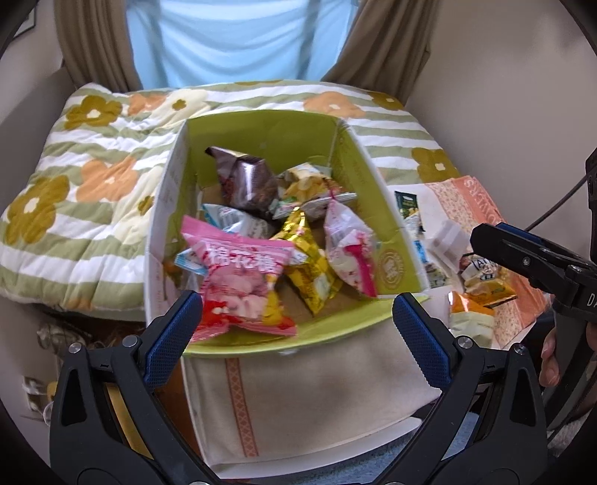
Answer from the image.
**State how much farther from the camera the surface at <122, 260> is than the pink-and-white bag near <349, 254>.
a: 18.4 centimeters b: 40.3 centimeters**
a: 18.4 centimeters

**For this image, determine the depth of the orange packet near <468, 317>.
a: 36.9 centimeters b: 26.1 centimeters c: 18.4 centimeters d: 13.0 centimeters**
b: 26.1 centimeters

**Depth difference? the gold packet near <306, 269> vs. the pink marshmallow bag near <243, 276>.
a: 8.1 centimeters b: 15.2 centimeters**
a: 8.1 centimeters

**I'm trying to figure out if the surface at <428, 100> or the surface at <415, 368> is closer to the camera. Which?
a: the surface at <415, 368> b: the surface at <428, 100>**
a: the surface at <415, 368>

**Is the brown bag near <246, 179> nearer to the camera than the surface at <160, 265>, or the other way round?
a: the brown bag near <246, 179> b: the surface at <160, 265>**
b: the surface at <160, 265>

